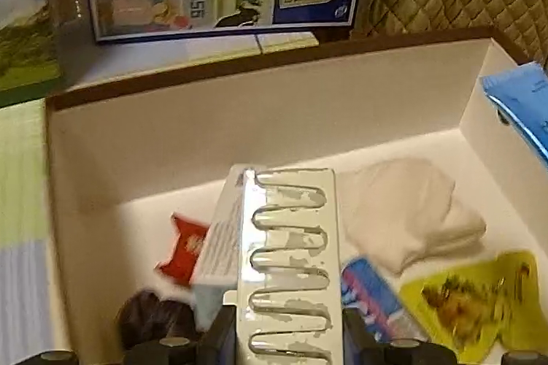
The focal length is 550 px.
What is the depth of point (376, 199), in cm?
39.2
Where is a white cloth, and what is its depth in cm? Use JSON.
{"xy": [402, 213], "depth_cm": 38.0}
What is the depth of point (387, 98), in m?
0.420
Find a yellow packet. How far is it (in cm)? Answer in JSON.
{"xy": [467, 309], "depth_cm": 35.3}
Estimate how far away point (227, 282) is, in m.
0.283
